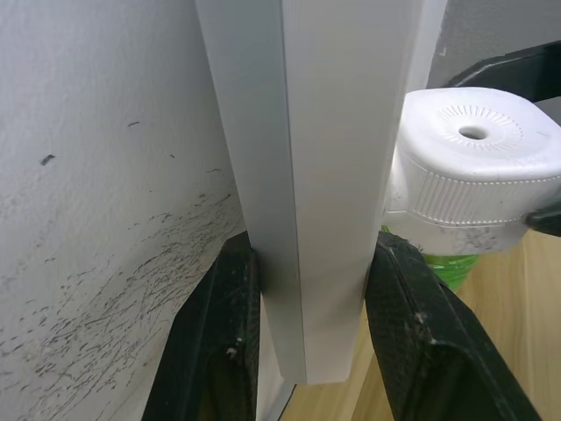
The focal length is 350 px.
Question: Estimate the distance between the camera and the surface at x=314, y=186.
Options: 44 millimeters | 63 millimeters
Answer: 63 millimeters

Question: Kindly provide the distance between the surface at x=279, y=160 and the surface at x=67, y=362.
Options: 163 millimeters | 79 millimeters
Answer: 79 millimeters

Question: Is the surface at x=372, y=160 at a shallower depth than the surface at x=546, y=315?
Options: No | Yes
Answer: Yes

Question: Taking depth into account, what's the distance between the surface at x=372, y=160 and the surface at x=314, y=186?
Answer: 11 millimeters

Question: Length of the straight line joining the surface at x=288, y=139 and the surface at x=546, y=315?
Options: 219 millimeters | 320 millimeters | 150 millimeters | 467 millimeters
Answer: 467 millimeters

